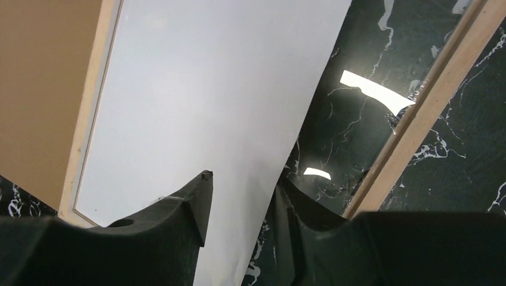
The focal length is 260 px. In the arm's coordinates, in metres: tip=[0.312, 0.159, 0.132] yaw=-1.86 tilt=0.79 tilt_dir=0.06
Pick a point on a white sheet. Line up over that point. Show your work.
White sheet: at (216, 64)
Spot straight below the gripper: (280, 148)
Offset right in the image ≈ -0.063 m
Offset up in the image ≈ 0.081 m
Image right, in the arm's axes = (cos(yaw), sin(yaw)) = (cos(-1.86), sin(-1.86)) = (-0.285, -0.958)
Image up, in the arm's axes = (-sin(yaw), cos(yaw)) = (0.958, -0.285)
Move = offset right × image right + offset up × image up = -0.063 × (-0.285, -0.958) + 0.081 × (0.958, -0.285) = (0.096, 0.037) m
Goal = tip + move = (0.312, 0.159) + (0.096, 0.037) = (0.408, 0.196) m
Length of the move = √(0.096² + 0.037²) = 0.103 m
Lined up to begin with (within 0.02 m)? 0.103 ≥ 0.02, so no
